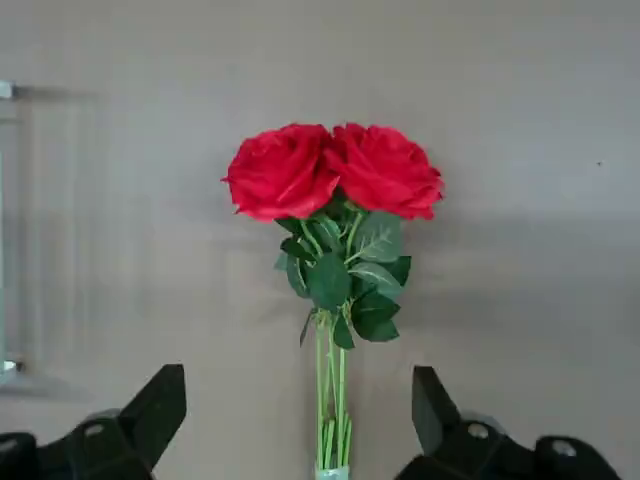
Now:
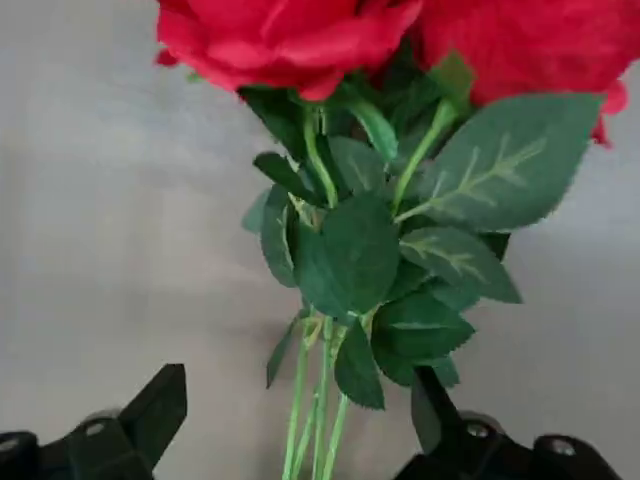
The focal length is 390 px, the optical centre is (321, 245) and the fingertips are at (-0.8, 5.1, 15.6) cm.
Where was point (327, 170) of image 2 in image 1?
[314, 239]
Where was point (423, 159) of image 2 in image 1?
[355, 233]
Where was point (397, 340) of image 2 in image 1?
[362, 317]
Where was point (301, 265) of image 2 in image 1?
[310, 286]
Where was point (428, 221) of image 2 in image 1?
[361, 260]
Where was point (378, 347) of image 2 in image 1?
[355, 322]
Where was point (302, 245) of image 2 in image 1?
[308, 277]
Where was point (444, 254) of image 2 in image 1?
[372, 273]
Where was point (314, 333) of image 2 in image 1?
[322, 320]
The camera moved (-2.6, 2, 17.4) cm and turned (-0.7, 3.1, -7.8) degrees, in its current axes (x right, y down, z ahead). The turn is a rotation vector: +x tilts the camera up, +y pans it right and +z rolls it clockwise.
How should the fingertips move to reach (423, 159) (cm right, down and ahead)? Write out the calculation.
Match in image 1: (355, 233)
Lens distortion: small
Without the rotation = (355, 233) rotated by (0.7, -3.1, 7.8) degrees = (336, 232)
Disparity in x = 336 - 423 = -87 px
Pixels from centre = 336 - 321 = 15 px
Depth = (focal length · move right - pixels from centre · move ahead) / disparity = (390 · (-2.6) - 15 · 17.4) / (-87) = (-1014 - 261) / (-87) = -1275 / (-87) = 14.7 cm
Right of the camera = (x - centre x) · depth / focal length = (423 - 321) · 14.7 / 390 = 3.8 cm
Down from the camera = (y - centre y) · depth / focal length = (159 - 245) · 14.7 / 390 = -3.2 cm
Offset = (right, down, depth) - fingertips = (3.8, -3.2, 14.7) - (-0.8, 5.1, 15.6) = (4.6, -8.3, -0.9) cm
Is that point where the fingertips would close? no
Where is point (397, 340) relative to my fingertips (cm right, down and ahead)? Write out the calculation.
Match in image 1: (362, 317)
Lens distortion: small
Without the rotation = (362, 317) rotated by (0.7, -3.1, 7.8) degrees = (331, 315)
Disparity in x = 331 - 397 = -66 px
Pixels from centre = 331 - 321 = 10 px
Depth = (focal length · move right - pixels from centre · move ahead) / disparity = (390 · (-2.6) - 10 · 17.4) / (-66) = (-1014 - 174) / (-66) = -1188 / (-66) = 18.0 cm
Right of the camera = (x - centre x) · depth / focal length = (397 - 321) · 18.0 / 390 = 3.5 cm
Down from the camera = (y - centre y) · depth / focal length = (340 - 245) · 18.0 / 390 = 4.4 cm
Offset = (right, down, depth) - fingertips = (3.5, 4.4, 18.0) - (-0.8, 5.1, 15.6) = (4.3, -0.7, 2.4) cm
Is that point where the fingertips would close? no
